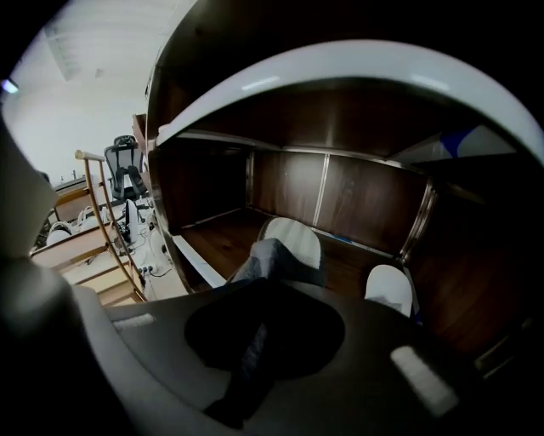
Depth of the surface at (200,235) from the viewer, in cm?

around 39.0 cm

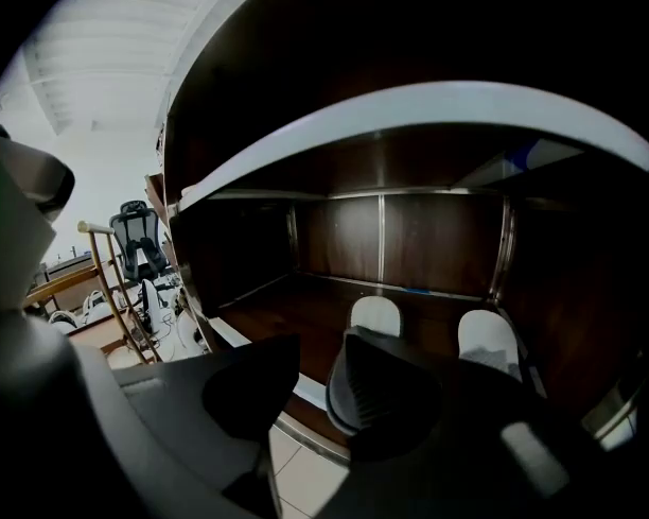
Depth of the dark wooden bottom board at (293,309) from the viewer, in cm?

around 40.1 cm

